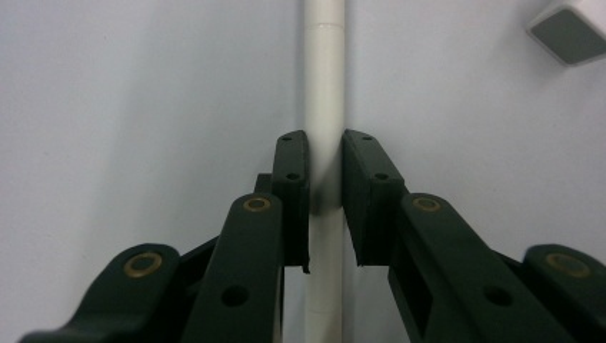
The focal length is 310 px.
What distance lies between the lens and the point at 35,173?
0.13 m

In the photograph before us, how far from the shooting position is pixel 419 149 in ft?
0.35

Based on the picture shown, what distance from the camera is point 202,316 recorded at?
4.5 centimetres

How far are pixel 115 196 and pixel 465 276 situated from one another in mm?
124

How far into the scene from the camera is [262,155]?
114 mm

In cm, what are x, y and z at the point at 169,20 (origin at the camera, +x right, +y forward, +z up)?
(-4.9, 11.4, 5.6)

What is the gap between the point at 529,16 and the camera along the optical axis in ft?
0.33

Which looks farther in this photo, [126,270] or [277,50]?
[277,50]

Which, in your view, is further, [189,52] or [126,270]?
[189,52]

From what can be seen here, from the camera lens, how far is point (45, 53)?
0.396ft

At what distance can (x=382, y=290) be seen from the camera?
11.3cm

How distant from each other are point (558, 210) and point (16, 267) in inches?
8.30

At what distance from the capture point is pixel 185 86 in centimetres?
11.5

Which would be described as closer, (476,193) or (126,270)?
(126,270)

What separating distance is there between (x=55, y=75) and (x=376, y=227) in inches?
5.29

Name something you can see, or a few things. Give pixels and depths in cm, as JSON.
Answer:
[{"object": "marker", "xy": [325, 79], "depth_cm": 8.9}]

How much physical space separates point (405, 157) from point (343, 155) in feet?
0.09

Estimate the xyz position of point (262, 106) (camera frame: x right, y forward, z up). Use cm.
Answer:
(-1.5, 11.3, 2.4)
